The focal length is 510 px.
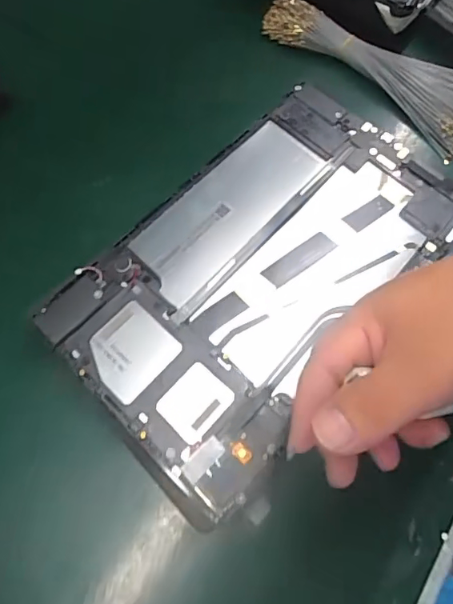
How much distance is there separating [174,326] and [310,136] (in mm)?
154

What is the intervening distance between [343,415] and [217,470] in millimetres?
97

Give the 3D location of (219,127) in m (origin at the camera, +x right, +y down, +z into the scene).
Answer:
(-0.004, -0.131, 0.364)

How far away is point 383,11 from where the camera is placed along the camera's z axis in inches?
13.67

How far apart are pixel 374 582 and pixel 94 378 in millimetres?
176

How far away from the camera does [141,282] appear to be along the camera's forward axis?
0.303 meters

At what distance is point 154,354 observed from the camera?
11.51 inches

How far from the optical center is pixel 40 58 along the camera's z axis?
1.272 feet

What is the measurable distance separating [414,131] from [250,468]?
0.259m

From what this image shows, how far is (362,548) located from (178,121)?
29.6cm

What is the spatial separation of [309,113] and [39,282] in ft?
0.739

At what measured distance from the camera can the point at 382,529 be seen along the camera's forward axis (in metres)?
0.290

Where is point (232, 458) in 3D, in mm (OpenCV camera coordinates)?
(5, 74, 273)

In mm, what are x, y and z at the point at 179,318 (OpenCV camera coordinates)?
(-25, 6, 295)

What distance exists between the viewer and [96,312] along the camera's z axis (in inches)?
11.73

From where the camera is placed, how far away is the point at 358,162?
32.3 cm

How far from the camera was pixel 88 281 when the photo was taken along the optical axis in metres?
0.301

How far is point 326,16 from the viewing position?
36.8 centimetres
